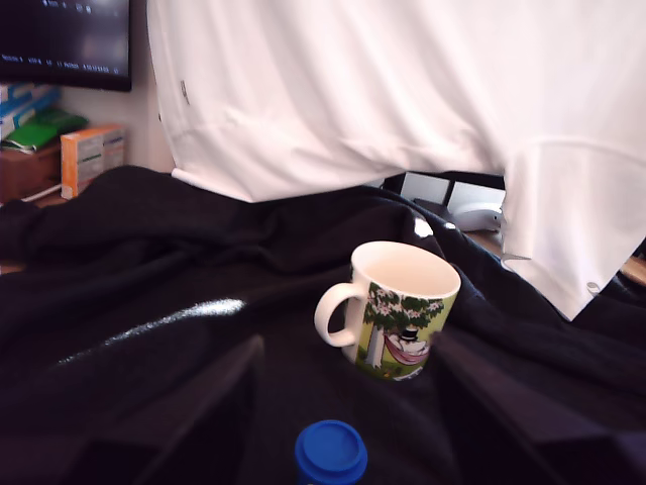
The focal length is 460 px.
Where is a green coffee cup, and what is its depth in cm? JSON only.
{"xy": [405, 315], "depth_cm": 30.7}
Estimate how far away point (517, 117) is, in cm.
42.4
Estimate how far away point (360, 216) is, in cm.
46.2
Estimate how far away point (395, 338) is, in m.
0.318
